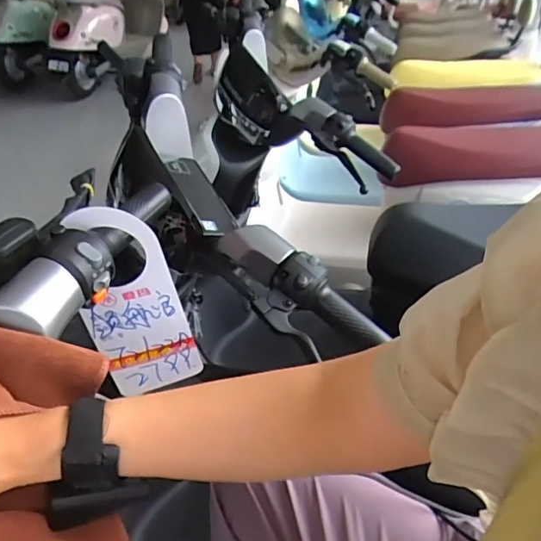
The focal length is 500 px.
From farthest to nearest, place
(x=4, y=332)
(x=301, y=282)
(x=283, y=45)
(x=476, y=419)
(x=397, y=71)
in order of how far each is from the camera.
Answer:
(x=397, y=71), (x=283, y=45), (x=301, y=282), (x=4, y=332), (x=476, y=419)

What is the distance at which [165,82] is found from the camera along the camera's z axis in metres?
0.738

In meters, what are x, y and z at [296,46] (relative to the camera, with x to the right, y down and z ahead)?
(0.077, -0.656, 1.470)

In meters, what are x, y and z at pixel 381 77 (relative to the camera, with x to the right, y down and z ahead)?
(0.311, -0.540, 1.409)

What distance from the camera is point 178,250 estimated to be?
2.319ft

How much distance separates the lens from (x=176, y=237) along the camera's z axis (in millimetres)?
707

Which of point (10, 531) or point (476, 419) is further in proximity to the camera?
point (10, 531)

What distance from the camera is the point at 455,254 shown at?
3.758ft

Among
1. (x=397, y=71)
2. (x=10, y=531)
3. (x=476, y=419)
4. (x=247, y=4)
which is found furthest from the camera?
(x=397, y=71)

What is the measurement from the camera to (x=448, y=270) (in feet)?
3.809

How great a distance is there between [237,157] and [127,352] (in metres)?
0.590

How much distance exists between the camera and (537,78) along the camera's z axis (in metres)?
2.160

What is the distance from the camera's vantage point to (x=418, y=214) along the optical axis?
115.5cm

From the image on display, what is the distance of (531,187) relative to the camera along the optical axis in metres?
1.523

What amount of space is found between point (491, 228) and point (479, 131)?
25.65 inches

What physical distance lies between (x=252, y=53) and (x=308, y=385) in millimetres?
874

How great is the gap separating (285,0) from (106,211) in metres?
1.272

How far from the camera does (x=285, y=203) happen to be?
1.915 metres

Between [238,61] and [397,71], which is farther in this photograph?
[397,71]

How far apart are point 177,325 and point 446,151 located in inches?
50.16

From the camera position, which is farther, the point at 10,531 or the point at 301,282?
the point at 301,282

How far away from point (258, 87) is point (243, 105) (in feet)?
0.171

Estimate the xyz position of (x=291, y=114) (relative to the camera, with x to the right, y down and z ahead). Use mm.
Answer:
(42, -308, 989)
